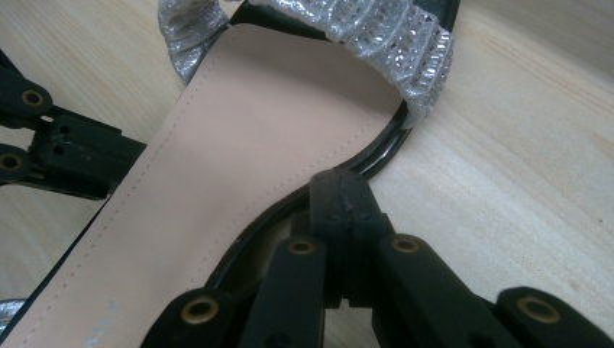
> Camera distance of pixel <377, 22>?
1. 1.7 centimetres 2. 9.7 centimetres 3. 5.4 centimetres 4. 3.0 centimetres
2
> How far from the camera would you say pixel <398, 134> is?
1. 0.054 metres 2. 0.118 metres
2
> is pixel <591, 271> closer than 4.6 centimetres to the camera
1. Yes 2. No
2
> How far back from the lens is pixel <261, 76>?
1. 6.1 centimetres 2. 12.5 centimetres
2
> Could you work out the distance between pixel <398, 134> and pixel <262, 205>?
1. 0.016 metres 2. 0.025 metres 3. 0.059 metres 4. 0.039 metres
3
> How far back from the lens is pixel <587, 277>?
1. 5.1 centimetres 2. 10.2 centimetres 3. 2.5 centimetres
2
